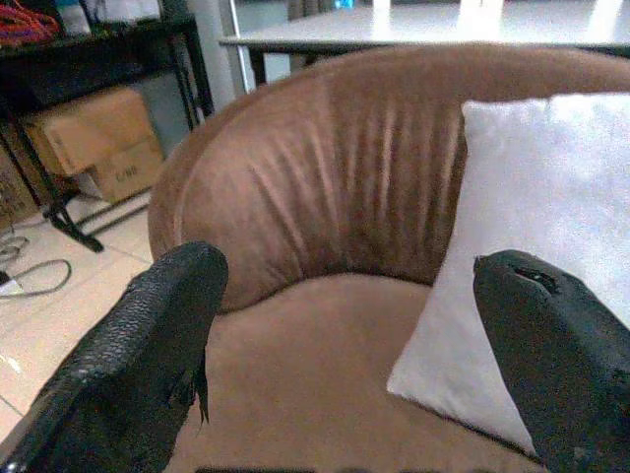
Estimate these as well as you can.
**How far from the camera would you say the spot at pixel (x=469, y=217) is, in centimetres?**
48.9 cm

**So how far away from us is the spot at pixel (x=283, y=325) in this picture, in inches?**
24.9 in

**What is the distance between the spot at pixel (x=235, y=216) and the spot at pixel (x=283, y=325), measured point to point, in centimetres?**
18.7 cm

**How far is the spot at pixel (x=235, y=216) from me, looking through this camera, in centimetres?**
63.6 cm

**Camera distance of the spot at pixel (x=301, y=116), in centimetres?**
67.3 cm

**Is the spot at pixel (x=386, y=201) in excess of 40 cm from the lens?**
yes

